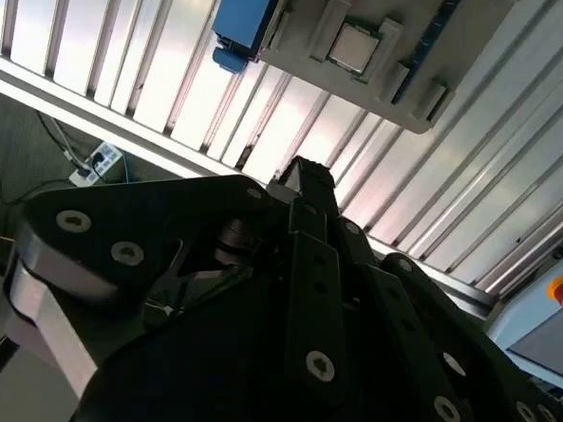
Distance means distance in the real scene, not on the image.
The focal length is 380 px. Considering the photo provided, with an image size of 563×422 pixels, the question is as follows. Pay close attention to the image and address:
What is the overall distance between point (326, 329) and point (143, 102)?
0.347 meters

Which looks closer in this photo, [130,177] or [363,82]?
[363,82]

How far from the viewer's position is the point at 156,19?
32.5 cm

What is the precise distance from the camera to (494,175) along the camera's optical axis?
1.263 ft

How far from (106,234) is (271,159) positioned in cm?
31.9

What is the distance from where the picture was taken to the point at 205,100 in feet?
1.178

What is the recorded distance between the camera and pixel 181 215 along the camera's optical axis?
92 millimetres

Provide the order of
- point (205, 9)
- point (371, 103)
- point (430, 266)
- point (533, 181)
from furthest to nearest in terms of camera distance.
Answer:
1. point (430, 266)
2. point (533, 181)
3. point (371, 103)
4. point (205, 9)

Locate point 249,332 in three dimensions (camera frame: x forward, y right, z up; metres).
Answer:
(0.074, -0.006, -0.024)

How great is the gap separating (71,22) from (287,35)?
7.57 inches

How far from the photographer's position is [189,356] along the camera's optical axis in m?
0.063

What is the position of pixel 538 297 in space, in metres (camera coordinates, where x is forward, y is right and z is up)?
(0.418, 0.288, -0.097)

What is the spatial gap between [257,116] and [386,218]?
0.594ft

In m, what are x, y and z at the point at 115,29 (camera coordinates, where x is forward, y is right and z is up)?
(0.329, -0.148, 0.161)

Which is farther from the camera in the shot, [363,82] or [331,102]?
[331,102]

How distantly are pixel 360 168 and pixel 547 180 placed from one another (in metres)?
0.194

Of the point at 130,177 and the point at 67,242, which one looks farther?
the point at 130,177

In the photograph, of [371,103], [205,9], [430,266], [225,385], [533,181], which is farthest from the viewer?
[430,266]

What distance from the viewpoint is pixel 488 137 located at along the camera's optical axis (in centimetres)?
36.4

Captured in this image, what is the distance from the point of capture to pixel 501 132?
0.361m

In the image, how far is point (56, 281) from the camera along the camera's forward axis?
0.070 m

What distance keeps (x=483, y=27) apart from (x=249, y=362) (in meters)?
0.344

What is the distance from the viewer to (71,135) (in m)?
1.280
